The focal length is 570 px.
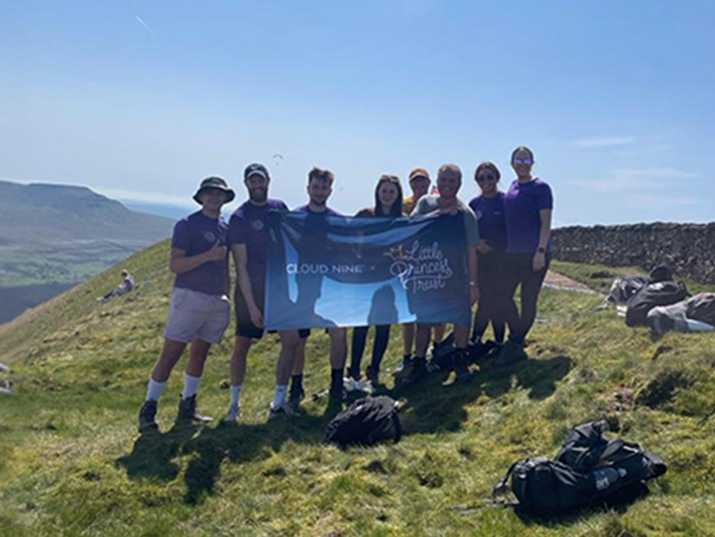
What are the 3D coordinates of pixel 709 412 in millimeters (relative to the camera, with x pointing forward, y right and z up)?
(6870, 4314, -1762)

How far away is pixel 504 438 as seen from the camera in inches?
299

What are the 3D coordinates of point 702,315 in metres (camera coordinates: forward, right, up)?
(10.03, 6.23, -0.85)

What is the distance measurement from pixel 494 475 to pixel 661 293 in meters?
6.35

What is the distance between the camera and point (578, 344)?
36.1 feet

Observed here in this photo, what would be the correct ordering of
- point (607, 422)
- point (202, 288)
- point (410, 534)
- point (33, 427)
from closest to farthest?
point (410, 534) → point (607, 422) → point (202, 288) → point (33, 427)

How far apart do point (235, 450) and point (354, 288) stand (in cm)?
371

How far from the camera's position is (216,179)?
8.72 metres

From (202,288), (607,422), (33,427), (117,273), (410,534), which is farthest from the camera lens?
(117,273)

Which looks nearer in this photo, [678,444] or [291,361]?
[678,444]

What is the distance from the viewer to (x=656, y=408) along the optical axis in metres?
7.32

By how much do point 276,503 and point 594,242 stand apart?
27.5 meters

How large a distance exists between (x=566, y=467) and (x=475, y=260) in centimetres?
520

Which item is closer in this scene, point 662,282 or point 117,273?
point 662,282

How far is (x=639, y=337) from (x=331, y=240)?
5.79 m

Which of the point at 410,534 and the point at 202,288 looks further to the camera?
the point at 202,288

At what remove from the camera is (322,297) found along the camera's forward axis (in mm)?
10176

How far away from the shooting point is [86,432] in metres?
10.0

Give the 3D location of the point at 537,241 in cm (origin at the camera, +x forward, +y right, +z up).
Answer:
(1000, 322, 49)

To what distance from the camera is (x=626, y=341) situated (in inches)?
400

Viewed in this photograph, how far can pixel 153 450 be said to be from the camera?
25.9ft

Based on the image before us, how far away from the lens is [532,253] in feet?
33.1

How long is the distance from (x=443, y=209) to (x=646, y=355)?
4.19 meters
